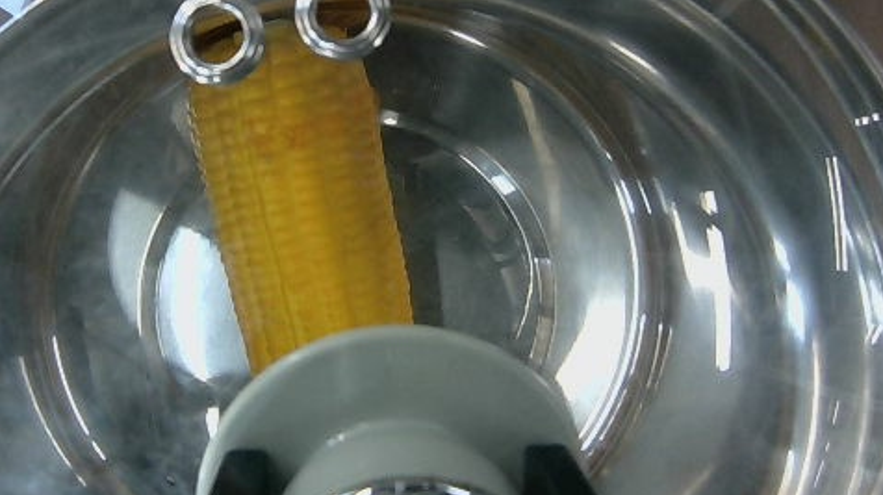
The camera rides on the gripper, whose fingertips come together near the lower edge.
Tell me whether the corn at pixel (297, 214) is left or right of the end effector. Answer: left
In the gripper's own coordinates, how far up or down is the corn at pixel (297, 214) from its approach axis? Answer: up: 0.044m
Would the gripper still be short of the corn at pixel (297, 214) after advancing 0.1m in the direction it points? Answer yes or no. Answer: no
